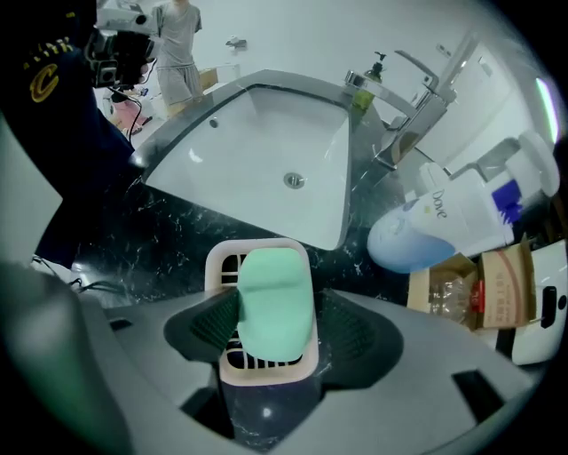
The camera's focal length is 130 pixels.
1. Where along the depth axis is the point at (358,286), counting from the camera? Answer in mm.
126
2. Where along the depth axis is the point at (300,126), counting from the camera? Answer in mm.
328
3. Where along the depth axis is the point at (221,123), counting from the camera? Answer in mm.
253
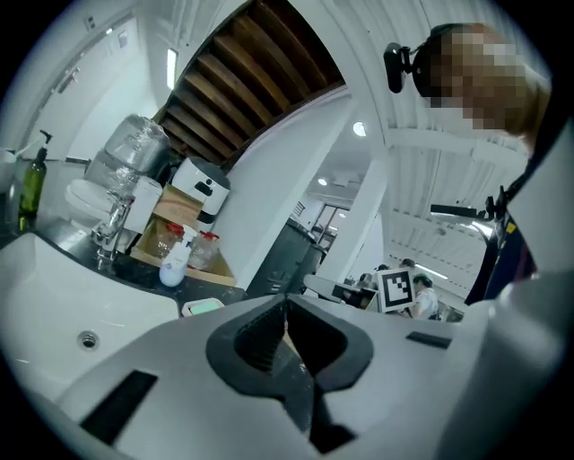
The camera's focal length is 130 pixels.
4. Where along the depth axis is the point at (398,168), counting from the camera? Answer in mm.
1617
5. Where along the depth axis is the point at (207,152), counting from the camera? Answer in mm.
1776
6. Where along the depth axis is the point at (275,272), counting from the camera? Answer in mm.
1163
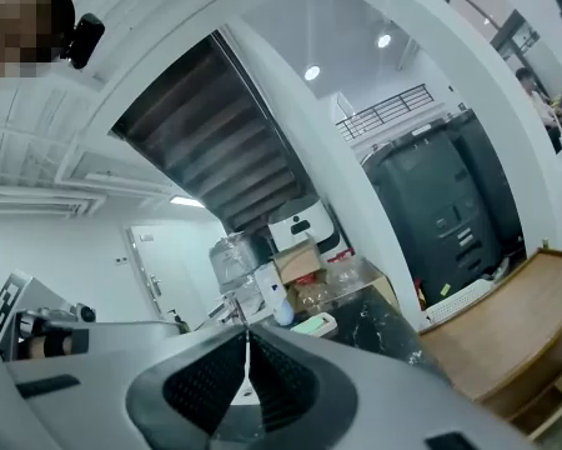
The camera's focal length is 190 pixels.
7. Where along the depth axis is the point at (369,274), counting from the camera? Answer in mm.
1118
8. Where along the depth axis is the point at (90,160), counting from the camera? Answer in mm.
1380
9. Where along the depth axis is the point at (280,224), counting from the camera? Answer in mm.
1610
